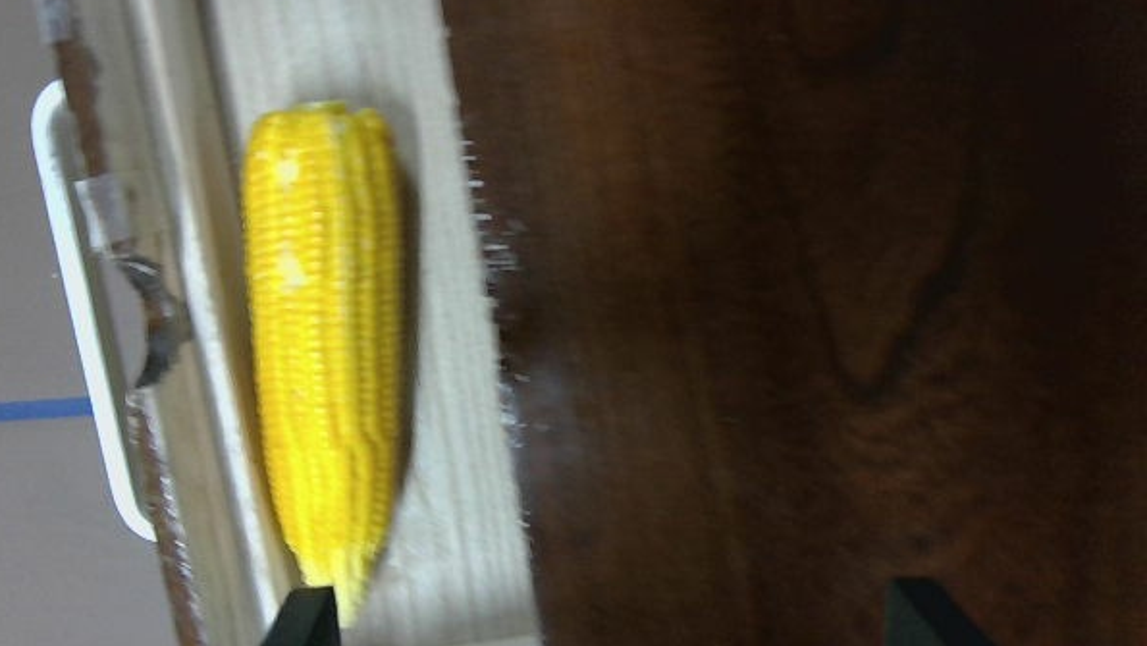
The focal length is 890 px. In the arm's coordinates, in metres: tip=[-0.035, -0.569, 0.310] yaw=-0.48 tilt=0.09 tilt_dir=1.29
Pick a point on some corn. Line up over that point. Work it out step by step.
Corn: pixel (322, 205)
Going straight down, the gripper lands at: (589, 486)
Offset right in the image ≈ -0.081 m
Offset up in the image ≈ 0.081 m
Image right, in the arm's axes = (cos(yaw), sin(yaw)) = (cos(-0.48), sin(-0.48)) = (0.887, -0.462)
Image up, in the arm's axes = (-sin(yaw), cos(yaw)) = (0.462, 0.887)
Move = offset right * image right + offset up * image up = -0.081 * (0.887, -0.462) + 0.081 * (0.462, 0.887) = (-0.034, 0.109) m
New position = tip + move = (-0.035, -0.569) + (-0.034, 0.109) = (-0.069, -0.460) m
Distance to move = sqrt((-0.034)^2 + 0.109^2) = 0.114 m
Lined up already (within 0.02 m)? 0.114 >= 0.02, so no
